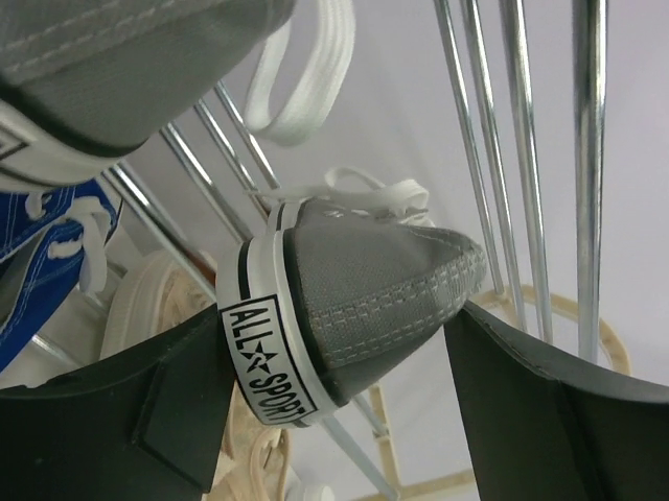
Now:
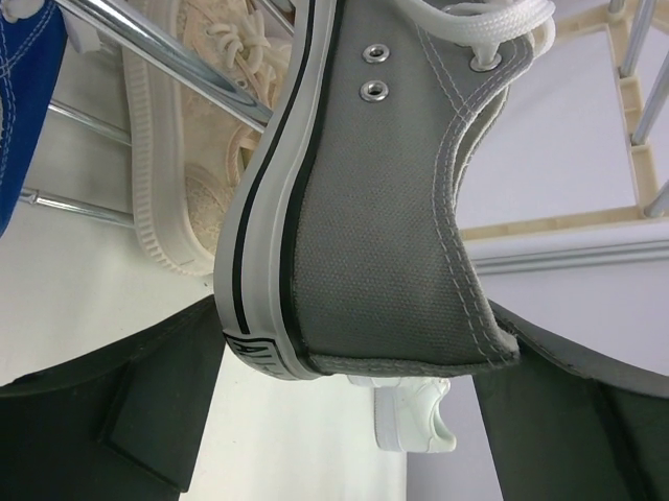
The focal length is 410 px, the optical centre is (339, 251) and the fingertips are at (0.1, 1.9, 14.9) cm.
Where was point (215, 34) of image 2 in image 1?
[194, 296]
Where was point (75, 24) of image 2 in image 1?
[93, 265]
